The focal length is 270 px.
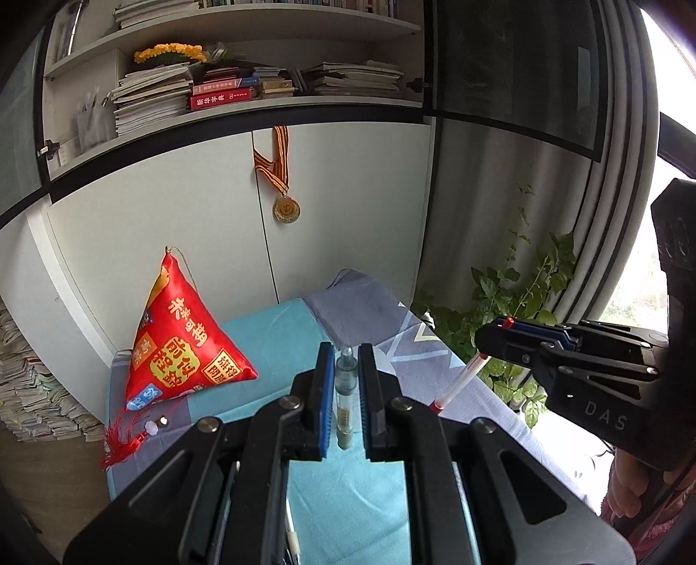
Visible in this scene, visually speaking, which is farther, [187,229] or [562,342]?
[187,229]

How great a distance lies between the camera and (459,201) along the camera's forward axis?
0.791 m

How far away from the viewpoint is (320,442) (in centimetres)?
6.9

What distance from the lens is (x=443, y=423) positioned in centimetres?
7.2

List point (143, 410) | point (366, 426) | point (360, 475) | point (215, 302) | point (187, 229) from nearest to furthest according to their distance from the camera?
point (366, 426), point (360, 475), point (143, 410), point (187, 229), point (215, 302)

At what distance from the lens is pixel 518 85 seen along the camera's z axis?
41.5cm

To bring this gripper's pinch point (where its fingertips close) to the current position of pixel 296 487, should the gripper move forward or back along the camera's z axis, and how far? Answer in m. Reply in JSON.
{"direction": "forward", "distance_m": 0.107}

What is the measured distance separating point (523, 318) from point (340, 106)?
2.327ft

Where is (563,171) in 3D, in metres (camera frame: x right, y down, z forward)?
(0.532, -0.279, 0.457)

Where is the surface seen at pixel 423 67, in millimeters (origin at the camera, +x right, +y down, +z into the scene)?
(217, -634, 568)

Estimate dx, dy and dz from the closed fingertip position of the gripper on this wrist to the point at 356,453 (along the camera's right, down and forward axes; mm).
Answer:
(8, 173, 147)

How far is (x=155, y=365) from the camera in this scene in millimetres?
251

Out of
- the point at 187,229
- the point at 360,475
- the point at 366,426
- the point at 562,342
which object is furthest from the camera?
the point at 187,229

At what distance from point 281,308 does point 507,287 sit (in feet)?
1.765

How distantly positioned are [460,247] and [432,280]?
0.708 feet

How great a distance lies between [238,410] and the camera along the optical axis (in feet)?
1.033

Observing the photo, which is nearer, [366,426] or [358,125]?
[366,426]

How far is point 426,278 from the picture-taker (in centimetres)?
105.1

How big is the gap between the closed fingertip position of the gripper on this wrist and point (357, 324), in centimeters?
32.7

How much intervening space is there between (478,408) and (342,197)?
0.572 meters

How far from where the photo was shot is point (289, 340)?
1.392ft

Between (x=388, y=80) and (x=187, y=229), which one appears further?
(x=388, y=80)

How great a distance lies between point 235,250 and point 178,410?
0.398 metres

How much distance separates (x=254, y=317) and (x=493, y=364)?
502 mm

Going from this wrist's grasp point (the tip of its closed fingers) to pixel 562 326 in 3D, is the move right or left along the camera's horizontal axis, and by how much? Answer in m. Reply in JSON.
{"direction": "right", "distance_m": 0.130}

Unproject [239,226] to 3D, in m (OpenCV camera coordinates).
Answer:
(-0.253, -0.132, 0.569)

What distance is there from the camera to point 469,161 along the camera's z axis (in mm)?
701
